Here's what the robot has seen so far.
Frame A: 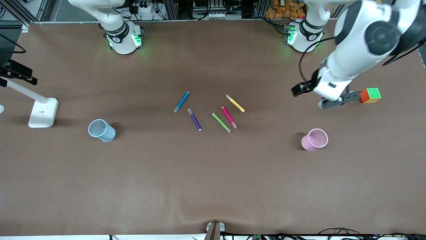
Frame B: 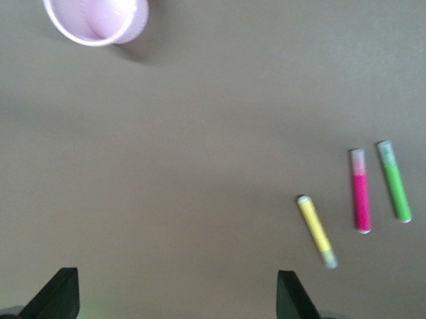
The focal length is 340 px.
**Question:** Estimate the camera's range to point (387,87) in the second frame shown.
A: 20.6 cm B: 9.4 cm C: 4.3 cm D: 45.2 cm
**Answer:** D

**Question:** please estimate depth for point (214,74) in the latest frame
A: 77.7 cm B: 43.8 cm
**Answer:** B

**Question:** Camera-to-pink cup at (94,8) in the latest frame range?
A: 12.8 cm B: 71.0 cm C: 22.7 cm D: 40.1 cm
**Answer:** D

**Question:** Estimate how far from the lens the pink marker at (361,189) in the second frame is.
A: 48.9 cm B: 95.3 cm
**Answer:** A

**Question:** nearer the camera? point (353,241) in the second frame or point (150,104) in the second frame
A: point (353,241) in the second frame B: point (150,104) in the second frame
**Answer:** B

